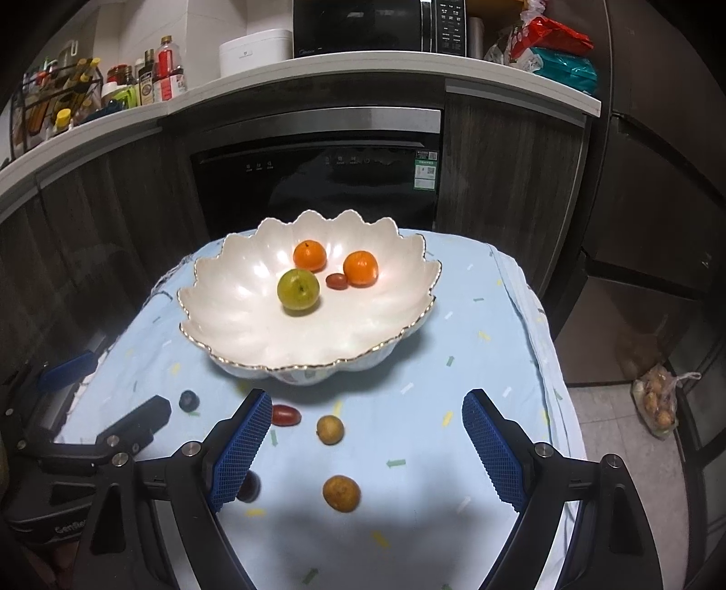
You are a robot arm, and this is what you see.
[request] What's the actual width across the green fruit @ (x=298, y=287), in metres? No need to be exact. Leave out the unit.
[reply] 0.05
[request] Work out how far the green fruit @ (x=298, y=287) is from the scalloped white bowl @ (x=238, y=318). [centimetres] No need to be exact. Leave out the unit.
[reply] 9
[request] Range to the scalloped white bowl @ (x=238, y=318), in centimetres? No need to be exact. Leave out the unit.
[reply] 30
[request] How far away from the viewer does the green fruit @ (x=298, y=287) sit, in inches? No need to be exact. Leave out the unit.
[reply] 12
